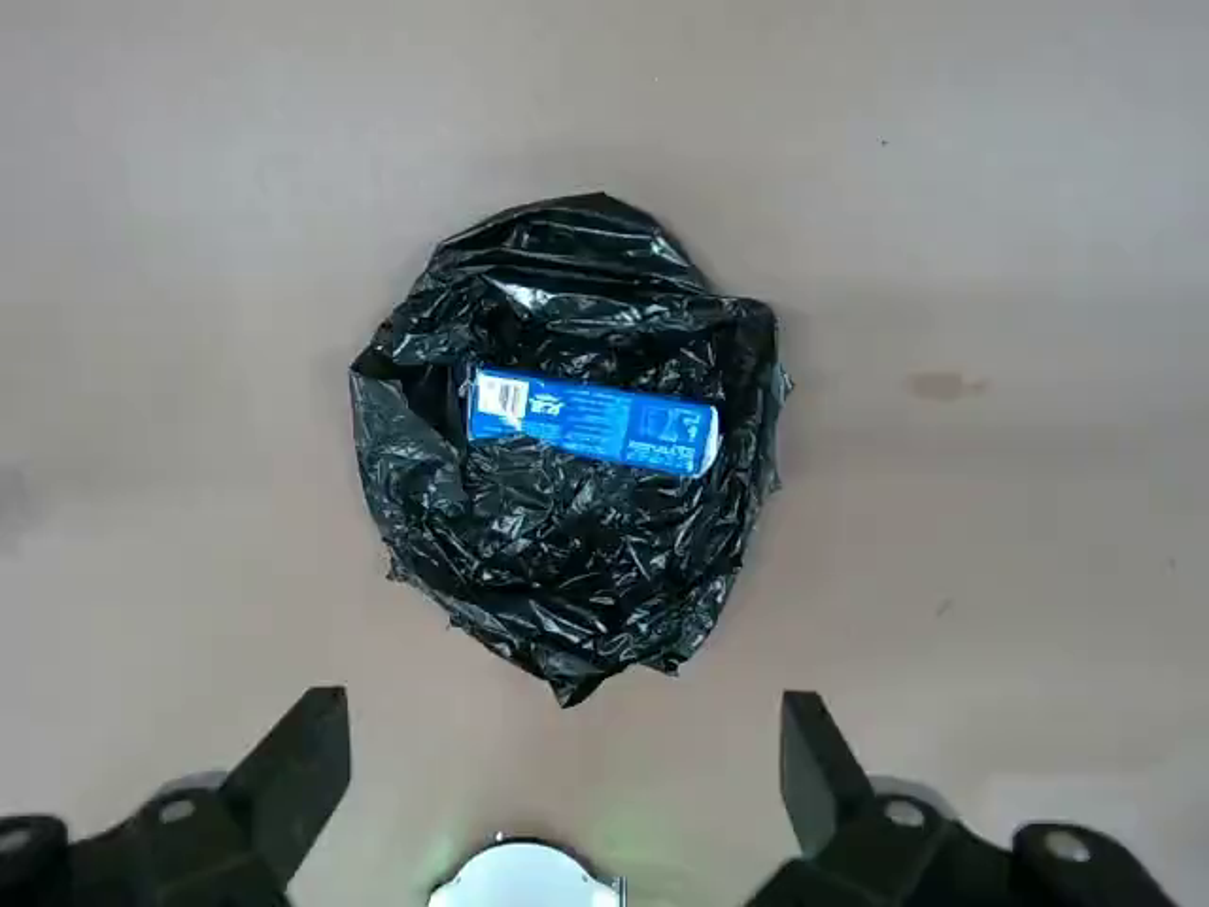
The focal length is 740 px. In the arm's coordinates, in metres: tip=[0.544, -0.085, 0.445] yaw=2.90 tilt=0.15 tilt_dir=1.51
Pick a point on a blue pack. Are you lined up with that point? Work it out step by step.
Blue pack: pixel (592, 418)
Where the gripper would land: (590, 389)
Gap right in the image ≈ 0.001 m
Gap up in the image ≈ -0.021 m
Image right, in the arm's axes = (cos(yaw), sin(yaw)) = (cos(2.90), sin(2.90)) = (-0.971, 0.239)
Image up, in the arm's axes = (-sin(yaw), cos(yaw)) = (-0.239, -0.971)
Move = gap right * image right + gap up * image up = 0.001 * (-0.971, 0.239) + (-0.021) * (-0.239, -0.971) = (0.004, 0.021) m
Goal = tip + move = (0.544, -0.085) + (0.004, 0.021) = (0.548, -0.064) m
Distance to move = sqrt(0.004^2 + 0.021^2) = 0.021 m
Lined up (within 0.02 m)? 0.021 >= 0.02, so no
